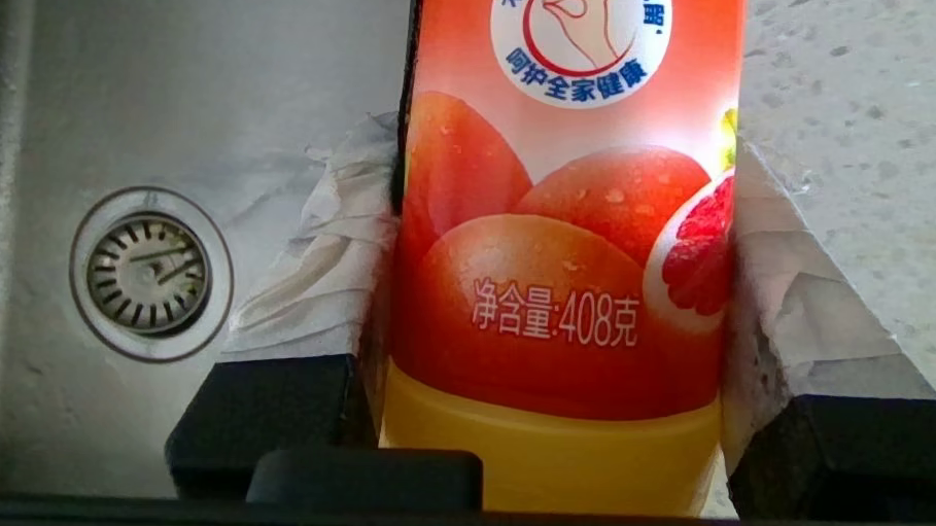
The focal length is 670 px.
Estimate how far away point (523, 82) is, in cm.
9.6
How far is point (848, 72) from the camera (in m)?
0.183
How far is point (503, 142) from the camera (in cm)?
9.6
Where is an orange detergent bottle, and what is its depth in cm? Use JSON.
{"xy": [566, 257], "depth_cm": 9.4}
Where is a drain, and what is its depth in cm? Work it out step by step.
Location: (150, 278)
Edge pixels: (101, 241), (199, 309)
Apparent size = sqrt((199 - 101)^2 + (309 - 241)^2) = 119 px
Real size: about 7.8 cm
Distance from the camera = focal length * real size / apparent size = 670 * 7.8 / 119 = 43.9 cm
